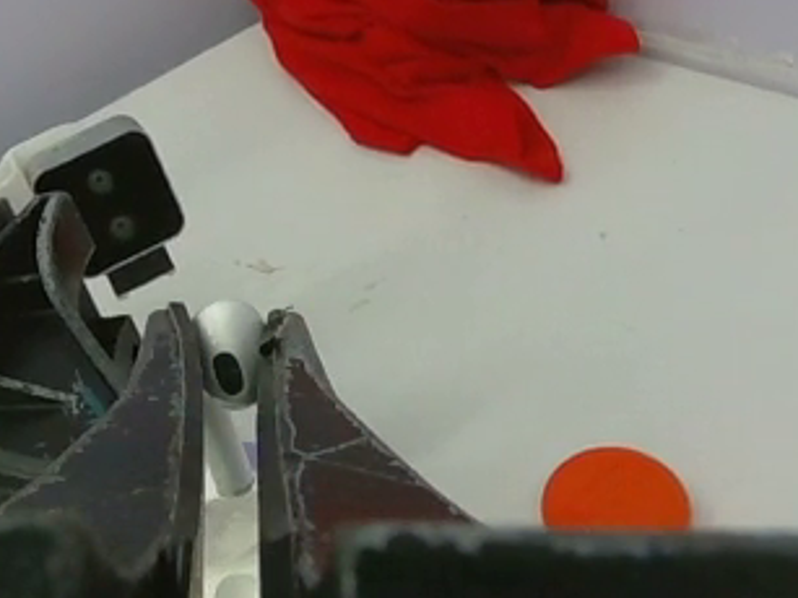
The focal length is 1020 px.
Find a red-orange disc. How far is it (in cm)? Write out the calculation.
Pixel: (606, 487)
Endpoints: (544, 488), (684, 488)
Apparent size = 684 - 544 = 140 px
Real size ≈ 4.6 cm
Depth = focal length * real size / apparent size = 1020 * 4.6 / 140 = 33.5 cm
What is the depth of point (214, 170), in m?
0.637
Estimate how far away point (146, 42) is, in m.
0.812
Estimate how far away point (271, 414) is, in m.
0.102
